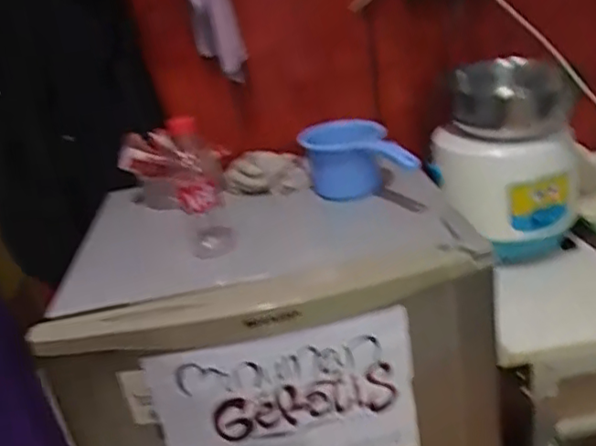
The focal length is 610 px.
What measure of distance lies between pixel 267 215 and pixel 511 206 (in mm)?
375

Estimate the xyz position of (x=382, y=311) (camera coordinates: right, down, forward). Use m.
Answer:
(0.092, 0.096, 0.664)

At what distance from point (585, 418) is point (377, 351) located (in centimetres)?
41.7

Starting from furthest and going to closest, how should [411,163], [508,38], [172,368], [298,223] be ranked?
[508,38] > [298,223] > [411,163] > [172,368]

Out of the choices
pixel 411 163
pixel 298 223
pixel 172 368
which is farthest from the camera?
pixel 298 223

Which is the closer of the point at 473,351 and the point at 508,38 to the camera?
the point at 473,351

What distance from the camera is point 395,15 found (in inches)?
41.79

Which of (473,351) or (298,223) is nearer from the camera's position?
(473,351)

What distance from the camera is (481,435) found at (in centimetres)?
88.8

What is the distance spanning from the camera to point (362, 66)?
47.19 inches

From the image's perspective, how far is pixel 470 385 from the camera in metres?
0.833

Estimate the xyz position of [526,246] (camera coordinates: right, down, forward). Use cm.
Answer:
(37.1, 3.8, 98.8)

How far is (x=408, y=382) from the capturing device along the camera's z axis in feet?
2.339

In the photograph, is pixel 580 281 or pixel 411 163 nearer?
pixel 411 163

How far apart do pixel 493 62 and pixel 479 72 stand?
0.028m

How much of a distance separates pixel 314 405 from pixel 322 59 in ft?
2.204

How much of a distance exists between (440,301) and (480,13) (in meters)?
0.527

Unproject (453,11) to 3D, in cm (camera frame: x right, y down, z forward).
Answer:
(24.9, -33.8, 97.5)

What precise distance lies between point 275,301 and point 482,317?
0.891 feet

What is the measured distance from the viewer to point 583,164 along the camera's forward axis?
3.613 ft

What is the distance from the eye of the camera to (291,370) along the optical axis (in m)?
0.676

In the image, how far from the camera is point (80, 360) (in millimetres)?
663

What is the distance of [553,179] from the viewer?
92.6 centimetres
